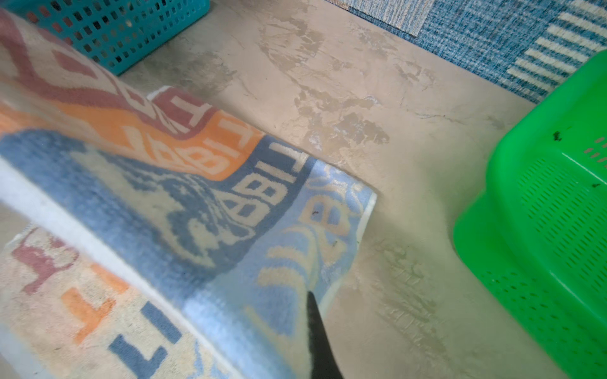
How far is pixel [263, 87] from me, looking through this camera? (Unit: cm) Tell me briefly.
Relative to the camera, pixel [263, 87] sits at a depth of 28 cm.

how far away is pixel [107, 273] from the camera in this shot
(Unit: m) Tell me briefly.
The estimated depth of pixel [107, 273] from the camera is 0.19 m.

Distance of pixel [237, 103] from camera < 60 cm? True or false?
True.

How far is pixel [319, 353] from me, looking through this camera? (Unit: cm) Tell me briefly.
The camera sees pixel [319, 353] at a depth of 6 cm.

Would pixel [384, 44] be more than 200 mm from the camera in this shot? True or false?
True.

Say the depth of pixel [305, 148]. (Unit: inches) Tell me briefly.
The z-distance from the camera to pixel [305, 148] is 10 in.

